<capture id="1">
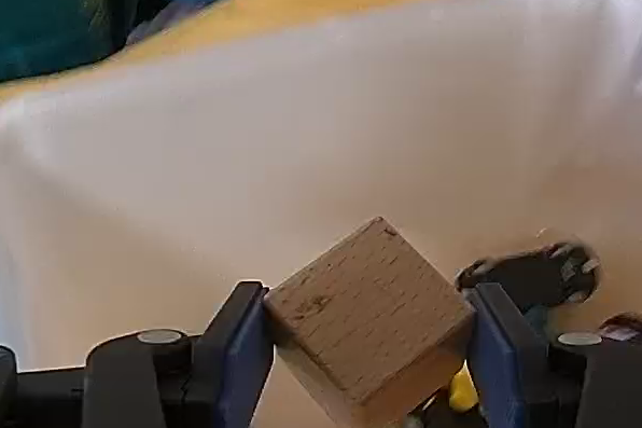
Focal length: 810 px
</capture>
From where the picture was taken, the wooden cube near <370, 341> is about 136mm away.
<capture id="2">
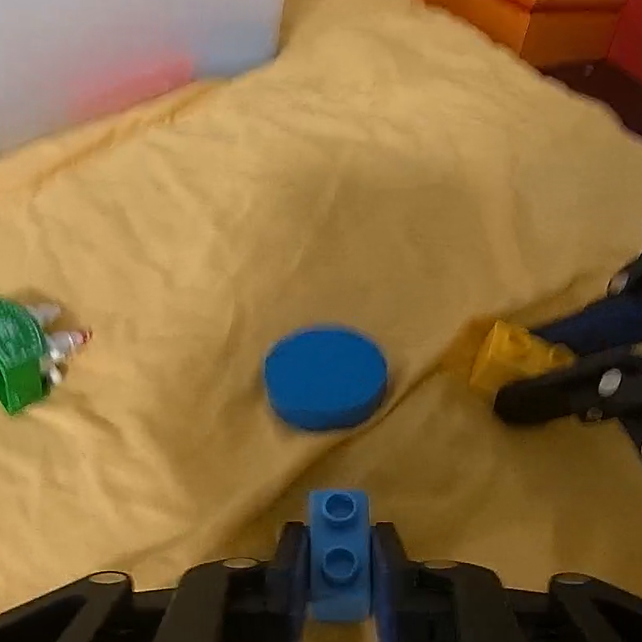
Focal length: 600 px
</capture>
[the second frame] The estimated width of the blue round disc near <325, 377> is 39mm.
